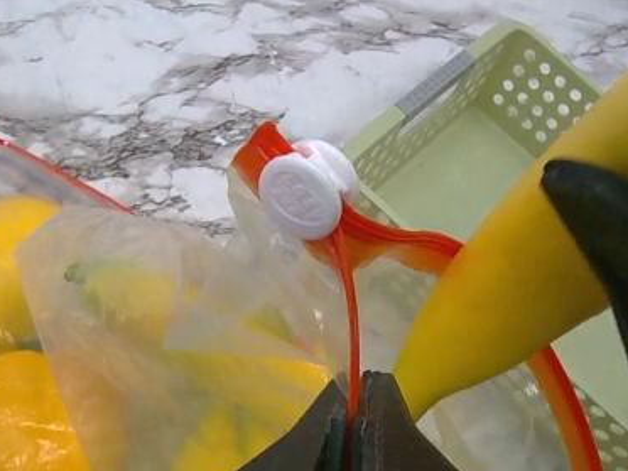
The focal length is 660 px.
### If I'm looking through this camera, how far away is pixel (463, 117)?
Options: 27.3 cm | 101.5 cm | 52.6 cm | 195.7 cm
52.6 cm

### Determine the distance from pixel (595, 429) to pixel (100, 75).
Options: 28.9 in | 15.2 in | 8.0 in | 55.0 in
15.2 in

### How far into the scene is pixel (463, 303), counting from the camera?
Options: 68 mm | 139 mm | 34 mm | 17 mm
139 mm

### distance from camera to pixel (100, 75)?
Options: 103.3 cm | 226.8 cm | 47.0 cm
47.0 cm

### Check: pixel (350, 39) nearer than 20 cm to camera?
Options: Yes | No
No

